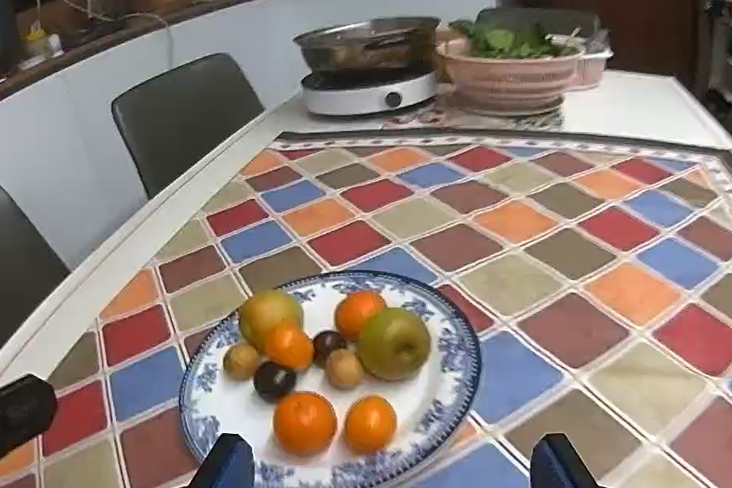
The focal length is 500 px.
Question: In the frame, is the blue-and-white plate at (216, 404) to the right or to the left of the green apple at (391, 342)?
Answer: left

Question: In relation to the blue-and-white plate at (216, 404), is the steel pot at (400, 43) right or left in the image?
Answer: right

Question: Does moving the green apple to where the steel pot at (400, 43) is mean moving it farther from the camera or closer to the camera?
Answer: farther

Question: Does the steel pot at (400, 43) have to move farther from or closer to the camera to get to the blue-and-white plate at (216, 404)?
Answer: closer

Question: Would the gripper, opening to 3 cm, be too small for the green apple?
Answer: yes

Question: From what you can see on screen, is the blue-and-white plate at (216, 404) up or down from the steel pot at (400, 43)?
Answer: down

